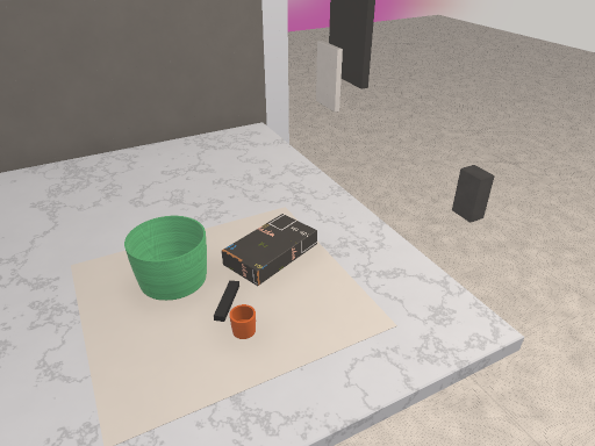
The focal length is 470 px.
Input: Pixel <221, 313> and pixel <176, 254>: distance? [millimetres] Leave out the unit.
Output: 161
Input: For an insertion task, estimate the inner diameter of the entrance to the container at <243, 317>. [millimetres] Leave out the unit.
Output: 28
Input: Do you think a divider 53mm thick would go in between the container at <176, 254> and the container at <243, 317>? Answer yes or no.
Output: yes
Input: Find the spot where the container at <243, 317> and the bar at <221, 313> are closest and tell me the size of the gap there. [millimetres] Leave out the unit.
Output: 16
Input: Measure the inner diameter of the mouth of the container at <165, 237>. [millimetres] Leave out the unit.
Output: 108
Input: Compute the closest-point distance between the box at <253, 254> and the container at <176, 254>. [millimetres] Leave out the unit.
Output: 24
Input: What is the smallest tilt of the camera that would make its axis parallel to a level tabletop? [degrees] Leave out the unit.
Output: 34
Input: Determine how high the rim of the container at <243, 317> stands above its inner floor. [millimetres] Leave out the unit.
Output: 24
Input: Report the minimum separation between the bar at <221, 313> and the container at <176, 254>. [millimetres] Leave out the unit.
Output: 39
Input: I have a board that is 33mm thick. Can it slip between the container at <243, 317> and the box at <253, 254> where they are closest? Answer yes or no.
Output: yes
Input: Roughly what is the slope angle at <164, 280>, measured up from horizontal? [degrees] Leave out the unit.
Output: 85
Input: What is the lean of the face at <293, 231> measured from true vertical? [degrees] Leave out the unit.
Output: 90
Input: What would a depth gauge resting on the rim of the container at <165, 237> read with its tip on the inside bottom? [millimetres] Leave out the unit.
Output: 73
